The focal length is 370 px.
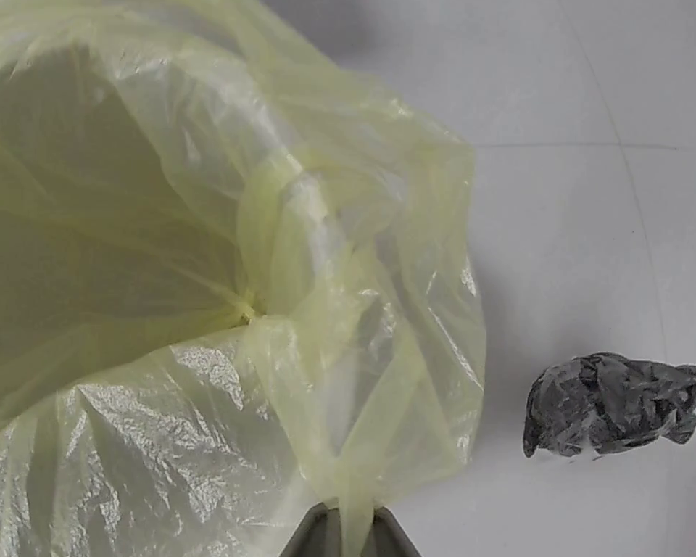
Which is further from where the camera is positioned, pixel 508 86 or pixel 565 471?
pixel 508 86

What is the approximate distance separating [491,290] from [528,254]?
0.184 feet

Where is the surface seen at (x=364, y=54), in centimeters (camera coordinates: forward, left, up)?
(38.2, -1.8, 24.5)

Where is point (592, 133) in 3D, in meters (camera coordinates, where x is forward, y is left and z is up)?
(0.389, -0.290, 0.178)

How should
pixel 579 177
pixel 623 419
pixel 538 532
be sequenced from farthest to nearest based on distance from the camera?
pixel 579 177 → pixel 538 532 → pixel 623 419

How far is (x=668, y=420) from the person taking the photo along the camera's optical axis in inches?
7.26

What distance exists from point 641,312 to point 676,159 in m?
0.230

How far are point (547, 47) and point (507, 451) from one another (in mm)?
477

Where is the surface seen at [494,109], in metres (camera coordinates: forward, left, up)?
(0.382, -0.159, 0.187)

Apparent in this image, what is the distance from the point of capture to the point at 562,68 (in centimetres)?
40.1

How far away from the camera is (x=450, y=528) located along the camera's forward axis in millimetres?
316

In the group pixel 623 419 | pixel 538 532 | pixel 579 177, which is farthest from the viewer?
pixel 579 177

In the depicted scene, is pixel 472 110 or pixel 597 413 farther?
pixel 472 110

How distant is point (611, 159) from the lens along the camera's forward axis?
1.267 ft

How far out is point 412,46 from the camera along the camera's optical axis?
1.271ft

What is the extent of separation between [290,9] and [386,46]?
12.1cm

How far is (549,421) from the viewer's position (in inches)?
9.96

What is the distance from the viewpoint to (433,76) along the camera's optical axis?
0.383 m

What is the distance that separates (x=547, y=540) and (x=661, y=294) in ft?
1.018

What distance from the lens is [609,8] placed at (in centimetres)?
43.2

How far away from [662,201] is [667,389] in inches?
13.09

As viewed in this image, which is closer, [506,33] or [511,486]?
[511,486]

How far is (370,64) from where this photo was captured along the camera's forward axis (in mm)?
380
